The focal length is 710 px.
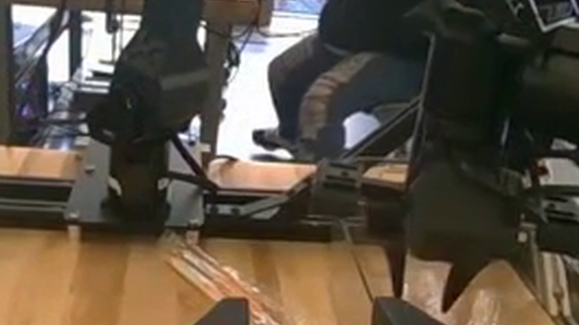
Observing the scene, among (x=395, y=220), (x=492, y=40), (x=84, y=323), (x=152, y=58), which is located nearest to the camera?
(x=492, y=40)

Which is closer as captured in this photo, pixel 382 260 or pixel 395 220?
pixel 395 220

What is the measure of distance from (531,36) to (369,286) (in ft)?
0.949

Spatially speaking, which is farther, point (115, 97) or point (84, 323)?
point (115, 97)

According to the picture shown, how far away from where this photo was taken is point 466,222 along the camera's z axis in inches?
16.71

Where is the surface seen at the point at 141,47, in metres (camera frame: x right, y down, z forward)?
(-0.127, -0.098, 0.606)

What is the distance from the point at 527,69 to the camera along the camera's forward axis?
16.42 inches

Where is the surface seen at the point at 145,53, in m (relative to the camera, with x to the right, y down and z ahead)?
(-0.123, -0.092, 0.604)

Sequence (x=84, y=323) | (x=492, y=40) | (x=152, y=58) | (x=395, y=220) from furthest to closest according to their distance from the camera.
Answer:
(x=152, y=58) > (x=84, y=323) > (x=395, y=220) > (x=492, y=40)

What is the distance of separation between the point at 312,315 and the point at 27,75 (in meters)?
1.924

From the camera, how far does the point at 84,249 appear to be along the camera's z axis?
0.623 meters

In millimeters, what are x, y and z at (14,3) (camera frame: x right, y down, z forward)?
(-715, -411, 1822)

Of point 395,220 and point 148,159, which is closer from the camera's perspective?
point 395,220

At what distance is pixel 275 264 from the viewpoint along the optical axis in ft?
2.096

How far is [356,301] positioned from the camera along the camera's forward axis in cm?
59.7

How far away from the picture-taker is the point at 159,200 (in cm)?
66.6

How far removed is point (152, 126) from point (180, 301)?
0.523 feet

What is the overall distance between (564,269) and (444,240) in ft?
0.798

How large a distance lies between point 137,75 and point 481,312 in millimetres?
353

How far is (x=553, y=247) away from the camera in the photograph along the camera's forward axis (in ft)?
1.523

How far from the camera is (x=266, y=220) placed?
2.219 ft

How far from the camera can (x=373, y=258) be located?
0.666 metres

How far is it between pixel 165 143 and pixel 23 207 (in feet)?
0.484
